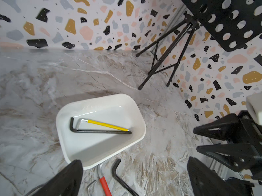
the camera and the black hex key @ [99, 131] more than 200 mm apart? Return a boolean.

true

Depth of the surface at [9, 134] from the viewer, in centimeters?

approx. 26.3 cm

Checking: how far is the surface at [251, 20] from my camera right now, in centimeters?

approx. 34.3 cm

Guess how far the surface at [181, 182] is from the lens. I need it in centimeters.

approx. 40.2 cm

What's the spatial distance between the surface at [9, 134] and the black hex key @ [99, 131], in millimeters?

approx. 201 mm

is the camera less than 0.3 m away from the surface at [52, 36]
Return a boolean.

false

